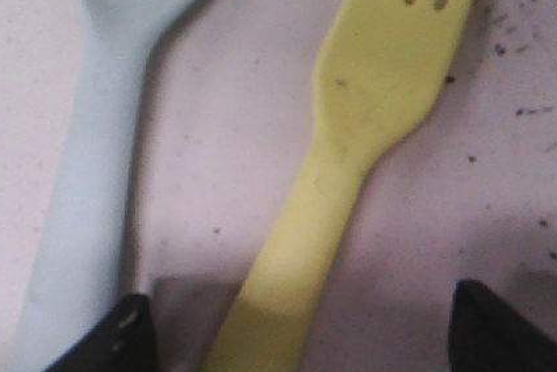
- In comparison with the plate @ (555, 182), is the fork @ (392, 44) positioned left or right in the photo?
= left
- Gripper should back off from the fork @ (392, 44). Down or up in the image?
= down
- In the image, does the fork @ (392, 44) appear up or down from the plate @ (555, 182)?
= up
